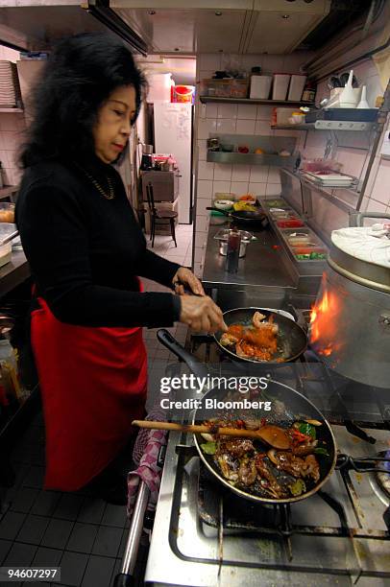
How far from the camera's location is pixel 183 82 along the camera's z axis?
665cm

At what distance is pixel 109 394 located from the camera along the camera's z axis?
4.18 feet

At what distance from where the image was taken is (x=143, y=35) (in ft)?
7.39

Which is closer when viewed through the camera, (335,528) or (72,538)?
(335,528)

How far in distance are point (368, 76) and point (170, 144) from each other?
14.7 feet

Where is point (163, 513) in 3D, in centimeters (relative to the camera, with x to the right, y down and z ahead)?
(-6, 44, 63)

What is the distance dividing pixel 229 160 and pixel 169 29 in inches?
44.1

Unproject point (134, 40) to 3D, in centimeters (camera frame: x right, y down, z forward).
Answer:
(-46, -193, 242)

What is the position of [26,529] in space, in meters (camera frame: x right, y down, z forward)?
(-0.74, 1.04, 1.39)

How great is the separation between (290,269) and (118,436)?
1221 mm

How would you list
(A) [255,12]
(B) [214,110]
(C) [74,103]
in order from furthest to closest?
(B) [214,110]
(A) [255,12]
(C) [74,103]

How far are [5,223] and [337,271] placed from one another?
6.84 feet

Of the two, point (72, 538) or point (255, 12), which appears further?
point (255, 12)

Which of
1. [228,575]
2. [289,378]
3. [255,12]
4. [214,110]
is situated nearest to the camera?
[228,575]

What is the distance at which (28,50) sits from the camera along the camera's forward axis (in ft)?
9.53

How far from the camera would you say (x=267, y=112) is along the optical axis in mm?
2971

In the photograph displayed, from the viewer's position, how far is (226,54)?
2.81m

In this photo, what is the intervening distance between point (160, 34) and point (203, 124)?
0.94 m

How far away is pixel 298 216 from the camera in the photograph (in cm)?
249

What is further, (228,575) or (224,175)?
(224,175)

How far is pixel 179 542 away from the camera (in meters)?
0.59

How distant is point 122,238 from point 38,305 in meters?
0.40

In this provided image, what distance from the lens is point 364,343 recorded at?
73 cm
